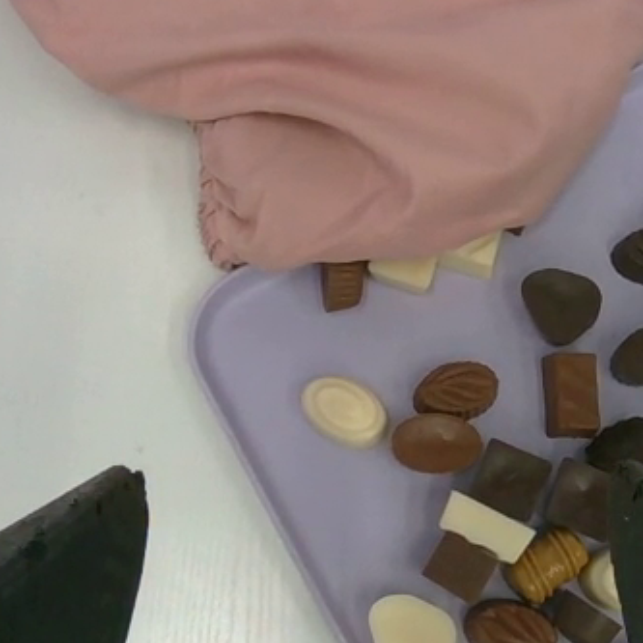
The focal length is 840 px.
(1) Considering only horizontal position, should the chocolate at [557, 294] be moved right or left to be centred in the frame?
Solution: Left.
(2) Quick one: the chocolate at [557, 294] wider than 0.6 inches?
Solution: Yes.
